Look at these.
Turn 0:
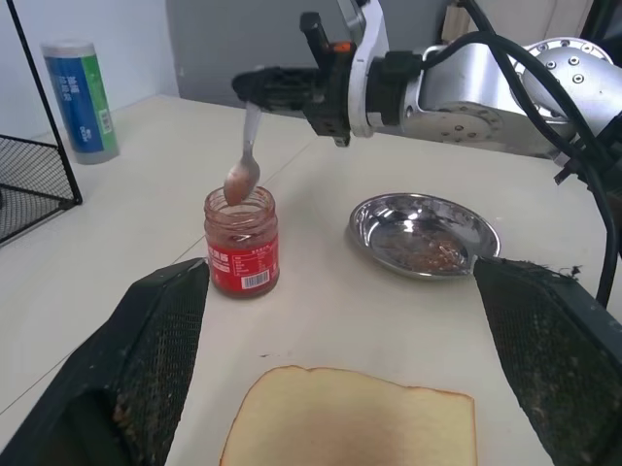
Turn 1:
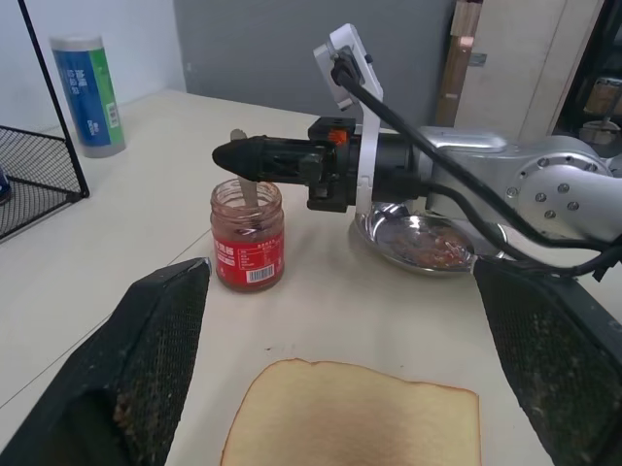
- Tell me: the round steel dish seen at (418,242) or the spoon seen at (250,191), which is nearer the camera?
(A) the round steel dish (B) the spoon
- B
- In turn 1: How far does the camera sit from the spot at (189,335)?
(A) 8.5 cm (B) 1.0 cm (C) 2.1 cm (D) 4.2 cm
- A
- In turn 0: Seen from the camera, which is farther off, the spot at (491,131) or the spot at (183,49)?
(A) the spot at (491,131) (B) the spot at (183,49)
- B
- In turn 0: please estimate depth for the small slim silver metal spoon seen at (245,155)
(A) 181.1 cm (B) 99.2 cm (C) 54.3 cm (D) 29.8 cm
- D
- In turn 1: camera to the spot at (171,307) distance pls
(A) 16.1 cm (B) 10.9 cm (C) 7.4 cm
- C
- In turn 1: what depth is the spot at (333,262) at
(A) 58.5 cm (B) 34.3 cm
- B
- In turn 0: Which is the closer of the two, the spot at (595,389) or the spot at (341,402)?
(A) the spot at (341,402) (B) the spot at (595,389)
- B
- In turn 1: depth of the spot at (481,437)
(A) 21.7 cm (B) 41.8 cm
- A
